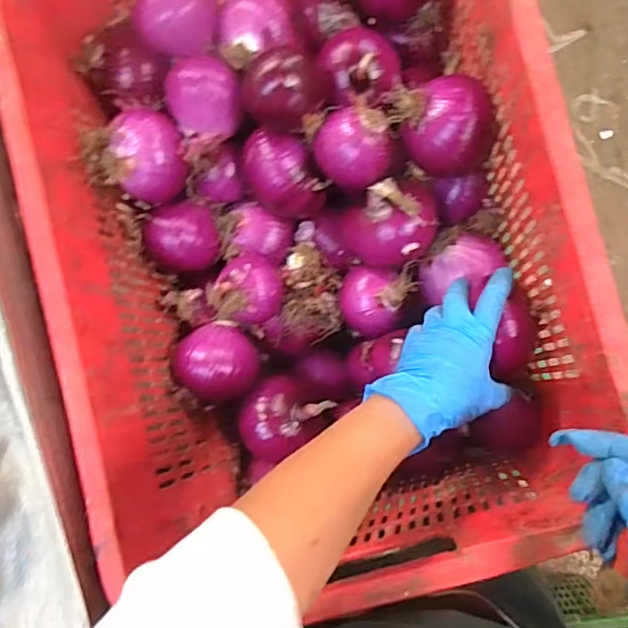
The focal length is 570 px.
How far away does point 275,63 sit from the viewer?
0.511 meters

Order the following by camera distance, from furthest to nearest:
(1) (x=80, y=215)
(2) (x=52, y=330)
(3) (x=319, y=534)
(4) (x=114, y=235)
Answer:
(4) (x=114, y=235), (1) (x=80, y=215), (2) (x=52, y=330), (3) (x=319, y=534)

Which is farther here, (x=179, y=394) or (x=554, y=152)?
(x=179, y=394)

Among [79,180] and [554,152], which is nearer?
[554,152]

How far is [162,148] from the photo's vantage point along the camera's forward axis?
56.8 centimetres

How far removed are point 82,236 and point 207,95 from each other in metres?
0.169

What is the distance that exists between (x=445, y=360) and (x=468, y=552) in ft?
0.480

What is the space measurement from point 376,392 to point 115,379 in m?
0.236

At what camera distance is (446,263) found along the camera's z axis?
556 millimetres

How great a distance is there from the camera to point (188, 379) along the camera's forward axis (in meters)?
0.573

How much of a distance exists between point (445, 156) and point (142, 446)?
0.375 meters

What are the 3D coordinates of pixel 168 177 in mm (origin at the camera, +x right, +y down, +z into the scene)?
(-136, -130, 580)

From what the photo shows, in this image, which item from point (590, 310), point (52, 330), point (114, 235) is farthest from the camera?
point (114, 235)

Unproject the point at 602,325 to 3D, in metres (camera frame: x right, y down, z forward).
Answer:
(0.213, 0.009, 0.394)

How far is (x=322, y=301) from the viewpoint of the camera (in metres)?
0.594

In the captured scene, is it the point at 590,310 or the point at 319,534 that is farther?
the point at 590,310

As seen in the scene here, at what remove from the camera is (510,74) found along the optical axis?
46.1 cm

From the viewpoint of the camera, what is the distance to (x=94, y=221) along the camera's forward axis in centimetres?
54.9

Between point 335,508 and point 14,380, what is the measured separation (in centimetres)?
28.5

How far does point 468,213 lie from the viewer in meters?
0.579

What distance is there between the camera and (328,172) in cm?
54.2

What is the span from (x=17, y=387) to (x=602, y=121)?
1.246 m

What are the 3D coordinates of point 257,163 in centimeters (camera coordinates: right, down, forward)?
(-4.9, -14.0, 55.8)
